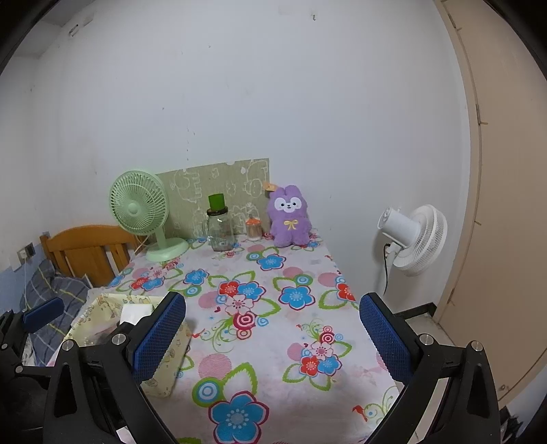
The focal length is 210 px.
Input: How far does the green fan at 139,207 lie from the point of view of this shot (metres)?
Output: It's roughly 0.538 metres from the lens.
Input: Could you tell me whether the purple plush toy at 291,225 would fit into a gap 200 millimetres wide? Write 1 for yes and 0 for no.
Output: 1
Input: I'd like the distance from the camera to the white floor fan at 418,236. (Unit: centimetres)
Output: Roughly 62.7 centimetres from the viewpoint.
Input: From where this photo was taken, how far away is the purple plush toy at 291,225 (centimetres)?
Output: Somewhere near 67.5 centimetres.
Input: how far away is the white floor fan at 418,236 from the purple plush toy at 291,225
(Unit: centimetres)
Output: Estimated: 47.2 centimetres.
